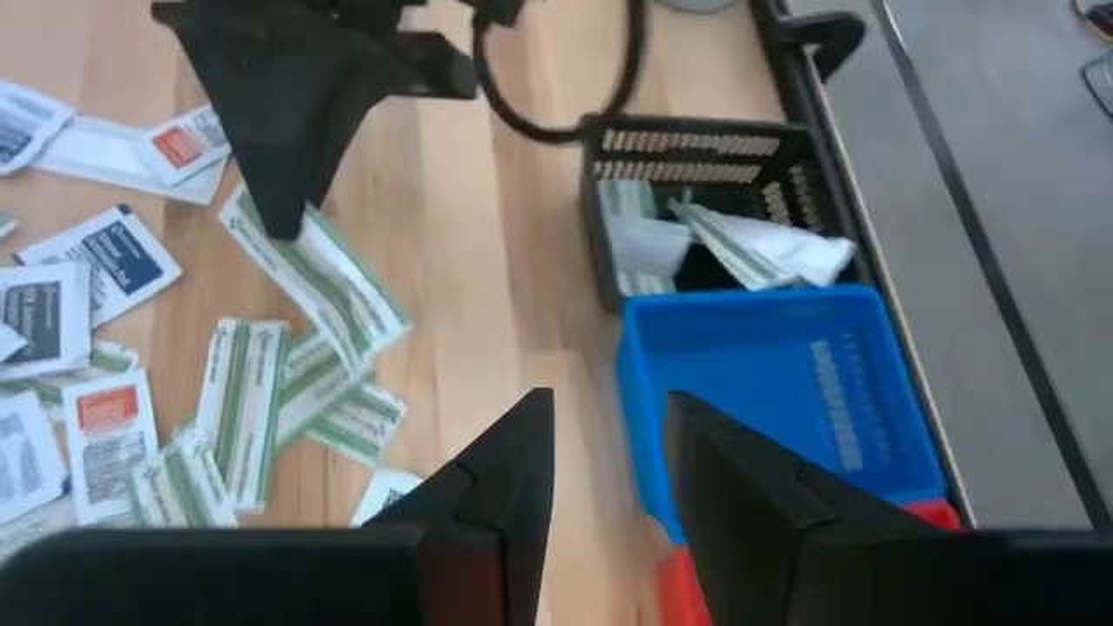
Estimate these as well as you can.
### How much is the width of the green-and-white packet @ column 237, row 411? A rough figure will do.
3 cm

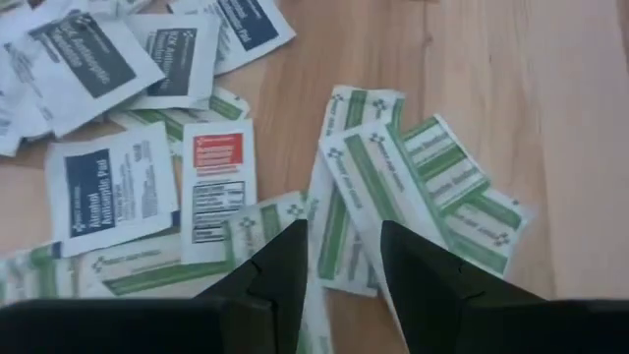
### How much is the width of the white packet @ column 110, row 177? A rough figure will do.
5 cm

